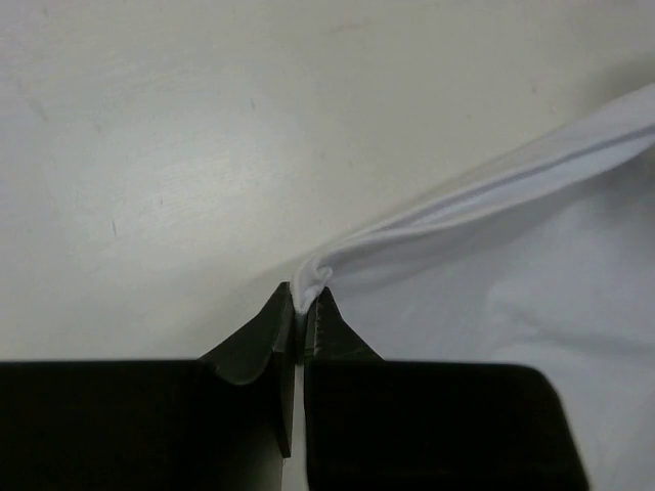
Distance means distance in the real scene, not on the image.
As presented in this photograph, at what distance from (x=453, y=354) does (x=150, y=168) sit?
21.6cm

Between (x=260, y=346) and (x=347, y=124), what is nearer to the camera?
(x=260, y=346)

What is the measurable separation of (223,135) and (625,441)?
34.2 cm

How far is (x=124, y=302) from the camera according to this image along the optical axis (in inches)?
8.53

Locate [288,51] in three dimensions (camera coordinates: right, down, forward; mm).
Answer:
(-20, -126, 254)

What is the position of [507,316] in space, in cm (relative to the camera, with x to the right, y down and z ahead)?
(12.5, 4.5, 26.6)

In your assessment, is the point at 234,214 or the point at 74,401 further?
the point at 234,214

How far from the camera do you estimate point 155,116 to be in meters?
0.231

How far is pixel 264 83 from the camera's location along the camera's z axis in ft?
0.815

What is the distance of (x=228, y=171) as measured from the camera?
0.238m

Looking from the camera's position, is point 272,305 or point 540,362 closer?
point 272,305

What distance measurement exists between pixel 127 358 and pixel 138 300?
1.24 inches

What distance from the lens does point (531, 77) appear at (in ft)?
0.986

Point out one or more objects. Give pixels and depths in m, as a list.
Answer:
- table (154,153): 0.228 m

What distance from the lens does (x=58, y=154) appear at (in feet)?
0.708

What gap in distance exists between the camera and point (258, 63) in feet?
0.817

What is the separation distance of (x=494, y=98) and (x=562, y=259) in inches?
4.93

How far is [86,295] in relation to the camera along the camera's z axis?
21.3 cm
